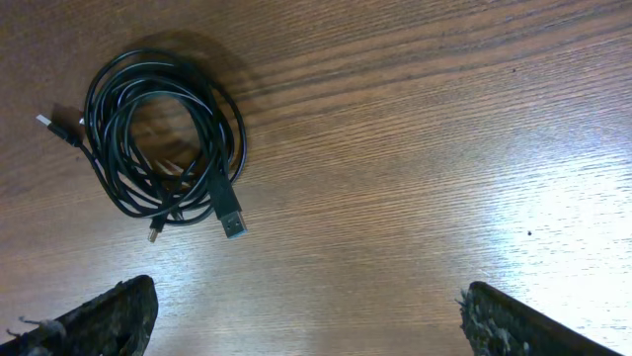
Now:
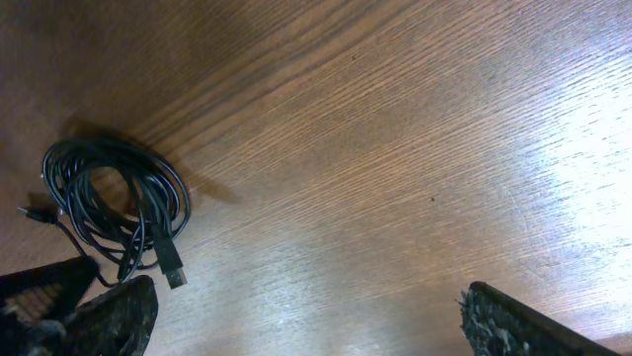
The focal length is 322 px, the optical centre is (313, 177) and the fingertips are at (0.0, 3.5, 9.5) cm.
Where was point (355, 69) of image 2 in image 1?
[510, 83]
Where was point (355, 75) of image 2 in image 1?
[507, 88]
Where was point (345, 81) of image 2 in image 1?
[492, 91]
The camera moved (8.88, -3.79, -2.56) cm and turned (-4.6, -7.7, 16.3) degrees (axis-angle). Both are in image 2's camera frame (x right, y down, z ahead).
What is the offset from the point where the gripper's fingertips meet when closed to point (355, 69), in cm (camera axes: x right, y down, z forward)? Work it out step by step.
In image 1: (510, 83)
Lens distortion: small
With the camera's turn undone = (510, 83) rotated by (4.6, 7.7, -16.3) degrees = (539, -22)
Parallax in x = 539 - 355 = 184 px
Pixels from centre = 539 - 313 = 226 px
Depth = (focal length * move right - pixels from centre * move ahead) / parallax = (322 * 8.88 - 226 * (-2.56)) / 184 = (2859.36 - (-578.56)) / 184 = 3437.92 / 184 = 18.7 cm
Right of the camera = (x - centre x) * depth / focal length = (355 - 313) * 18.7 / 322 = 2.4 cm
Down from the camera = (y - centre y) * depth / focal length = (69 - 177) * 18.7 / 322 = -6.3 cm
From the fingertips = (right, down, depth) - fingertips = (2.4, -6.3, 18.7) - (0.0, 3.5, 9.5) = (2.4, -9.8, 9.2) cm
Between the fingers? no
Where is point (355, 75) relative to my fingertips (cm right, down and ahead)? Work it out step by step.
In image 1: (507, 88)
Lens distortion: small
With the camera's turn undone = (507, 88) rotated by (4.6, 7.7, -16.3) degrees = (537, -15)
Parallax in x = 537 - 355 = 182 px
Pixels from centre = 537 - 313 = 224 px
Depth = (focal length * move right - pixels from centre * move ahead) / parallax = (322 * 8.88 - 224 * (-2.56)) / 182 = (2859.36 - (-573.44)) / 182 = 3432.8 / 182 = 18.9 cm
Right of the camera = (x - centre x) * depth / focal length = (355 - 313) * 18.9 / 322 = 2.5 cm
Down from the camera = (y - centre y) * depth / focal length = (75 - 177) * 18.9 / 322 = -6.0 cm
From the fingertips = (right, down, depth) - fingertips = (2.5, -6.0, 18.9) - (0.0, 3.5, 9.5) = (2.5, -9.5, 9.4) cm
Between the fingers? no
